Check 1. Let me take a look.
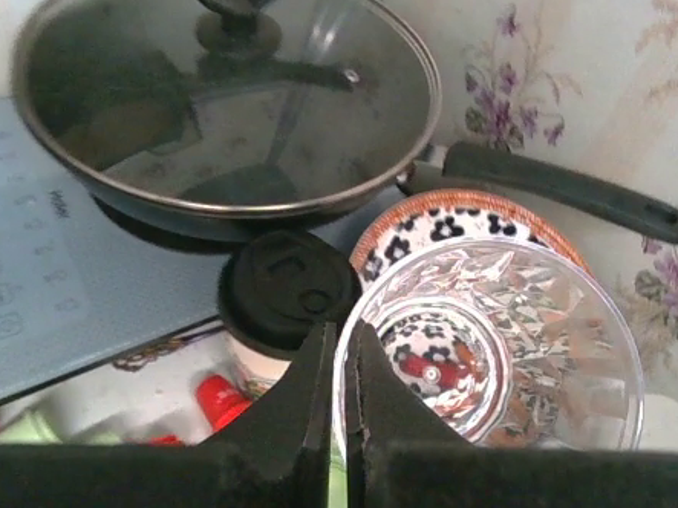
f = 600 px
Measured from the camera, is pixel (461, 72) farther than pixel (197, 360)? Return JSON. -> {"estimate": true}
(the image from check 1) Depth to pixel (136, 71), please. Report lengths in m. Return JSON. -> {"estimate_m": 0.468}
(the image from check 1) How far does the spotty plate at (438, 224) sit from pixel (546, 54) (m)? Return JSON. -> {"estimate_m": 0.161}
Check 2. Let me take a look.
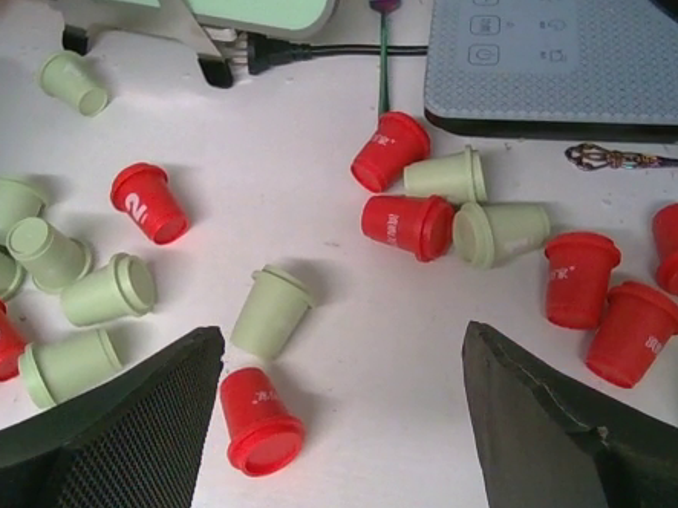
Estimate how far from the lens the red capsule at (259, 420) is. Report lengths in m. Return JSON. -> {"estimate_m": 0.261}
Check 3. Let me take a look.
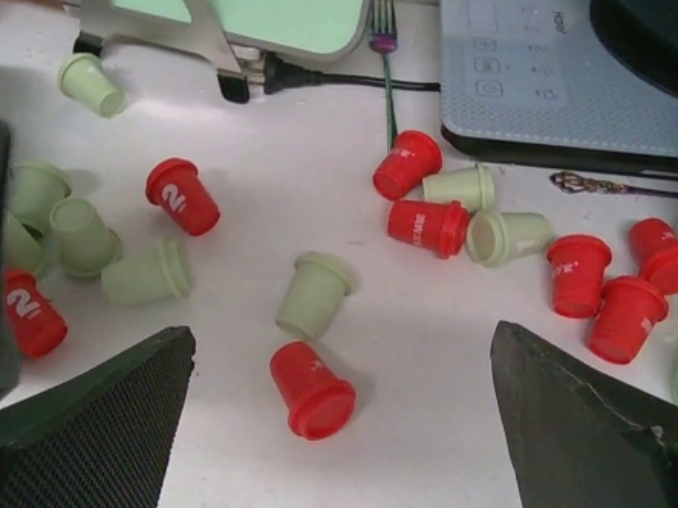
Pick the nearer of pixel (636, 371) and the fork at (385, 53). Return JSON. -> {"estimate": "pixel (636, 371)"}
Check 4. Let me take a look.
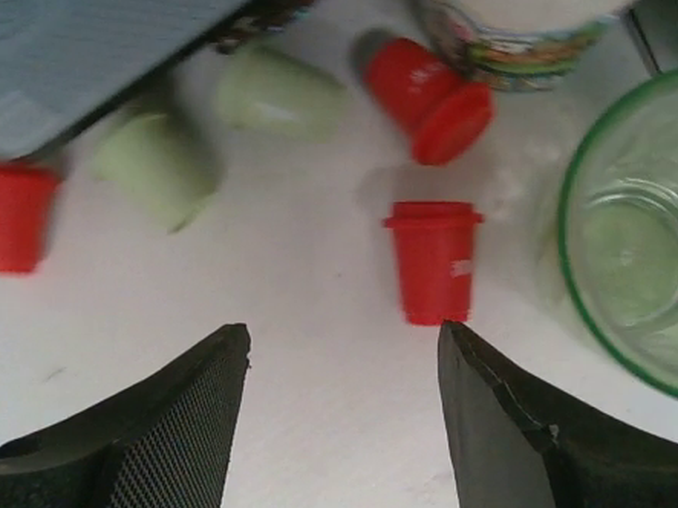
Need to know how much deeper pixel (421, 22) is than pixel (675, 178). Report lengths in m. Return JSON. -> {"estimate_m": 0.046}
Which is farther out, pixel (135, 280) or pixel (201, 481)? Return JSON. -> {"estimate": "pixel (135, 280)"}
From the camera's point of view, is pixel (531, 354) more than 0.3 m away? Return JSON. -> {"estimate": false}
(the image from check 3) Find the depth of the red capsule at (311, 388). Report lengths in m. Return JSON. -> {"estimate_m": 0.285}
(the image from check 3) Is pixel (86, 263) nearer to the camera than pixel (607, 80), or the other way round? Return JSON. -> {"estimate": "pixel (86, 263)"}
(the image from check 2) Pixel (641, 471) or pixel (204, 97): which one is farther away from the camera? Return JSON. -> {"estimate": "pixel (204, 97)"}
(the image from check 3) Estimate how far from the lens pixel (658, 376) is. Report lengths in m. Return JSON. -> {"estimate_m": 0.329}
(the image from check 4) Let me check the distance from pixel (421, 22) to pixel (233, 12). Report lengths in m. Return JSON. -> {"estimate_m": 0.081}
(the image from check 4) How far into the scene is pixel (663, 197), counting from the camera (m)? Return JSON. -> {"estimate_m": 0.213}
